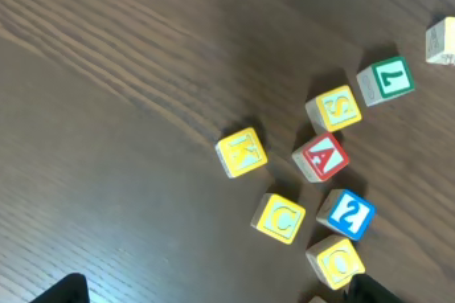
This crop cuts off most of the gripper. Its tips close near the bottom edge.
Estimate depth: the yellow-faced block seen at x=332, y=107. 33.8 centimeters
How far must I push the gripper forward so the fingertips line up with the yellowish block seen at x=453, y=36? 28.6 centimeters
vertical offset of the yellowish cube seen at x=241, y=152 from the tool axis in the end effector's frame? down 7.6 centimeters
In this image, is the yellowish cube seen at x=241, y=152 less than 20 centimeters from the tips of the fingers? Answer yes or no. no
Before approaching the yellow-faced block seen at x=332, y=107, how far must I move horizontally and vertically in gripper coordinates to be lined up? right 9.4 centimeters and down 4.9 centimeters
